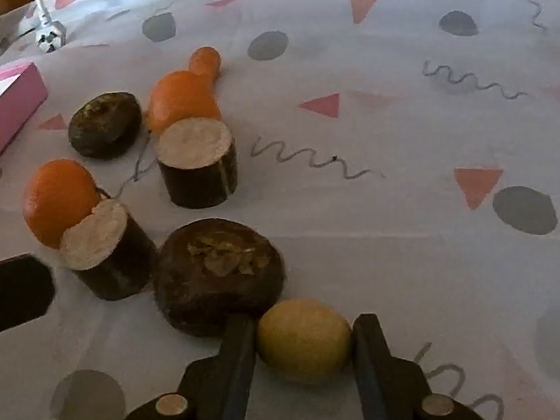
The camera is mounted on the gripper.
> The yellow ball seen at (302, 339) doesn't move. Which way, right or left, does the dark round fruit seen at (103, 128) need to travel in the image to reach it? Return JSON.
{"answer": "right"}
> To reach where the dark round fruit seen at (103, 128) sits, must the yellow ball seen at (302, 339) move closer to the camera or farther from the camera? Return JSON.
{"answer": "farther"}
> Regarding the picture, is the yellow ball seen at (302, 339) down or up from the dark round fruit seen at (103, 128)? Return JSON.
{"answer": "down"}
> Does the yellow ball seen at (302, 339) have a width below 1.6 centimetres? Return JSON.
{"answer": false}
